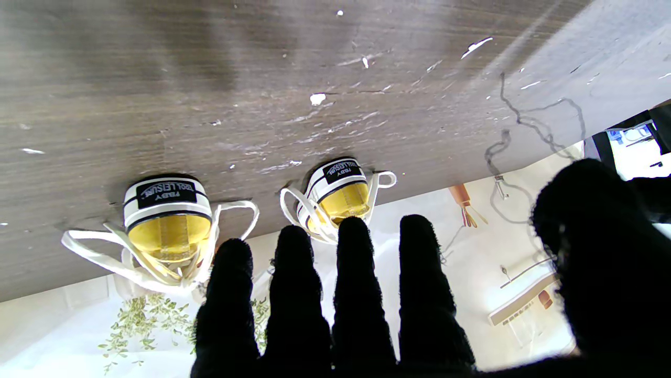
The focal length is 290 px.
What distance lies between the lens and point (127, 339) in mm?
464

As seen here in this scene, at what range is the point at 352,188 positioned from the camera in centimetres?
31.3

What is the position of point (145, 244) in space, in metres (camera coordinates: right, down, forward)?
(-0.144, 0.039, 0.219)

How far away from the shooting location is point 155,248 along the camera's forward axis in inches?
8.62

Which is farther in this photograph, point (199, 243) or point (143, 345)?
point (143, 345)

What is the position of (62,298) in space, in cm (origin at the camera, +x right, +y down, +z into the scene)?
(-43.8, 17.0, 45.6)

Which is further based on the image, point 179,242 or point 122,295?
point 122,295

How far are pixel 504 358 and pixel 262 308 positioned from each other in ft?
2.059

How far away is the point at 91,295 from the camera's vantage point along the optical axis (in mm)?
469

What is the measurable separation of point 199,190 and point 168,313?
0.367 meters

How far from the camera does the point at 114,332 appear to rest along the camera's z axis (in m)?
0.462

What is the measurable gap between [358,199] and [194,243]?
16.7 centimetres

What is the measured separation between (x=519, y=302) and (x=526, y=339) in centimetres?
9.2

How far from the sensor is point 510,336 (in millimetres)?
737

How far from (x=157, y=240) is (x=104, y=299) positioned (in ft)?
1.247

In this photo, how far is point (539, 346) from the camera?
74.5 cm

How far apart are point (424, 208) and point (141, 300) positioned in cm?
65.5

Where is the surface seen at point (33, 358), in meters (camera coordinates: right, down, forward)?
(-0.451, 0.248, 0.419)

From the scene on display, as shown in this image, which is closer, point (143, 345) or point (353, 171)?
point (353, 171)

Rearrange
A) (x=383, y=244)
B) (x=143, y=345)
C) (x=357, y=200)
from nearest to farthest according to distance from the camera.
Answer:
(x=357, y=200)
(x=143, y=345)
(x=383, y=244)

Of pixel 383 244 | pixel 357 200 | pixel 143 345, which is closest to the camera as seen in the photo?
pixel 357 200

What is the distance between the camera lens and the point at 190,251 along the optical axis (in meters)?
0.232

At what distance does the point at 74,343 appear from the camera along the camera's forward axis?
1.448 feet
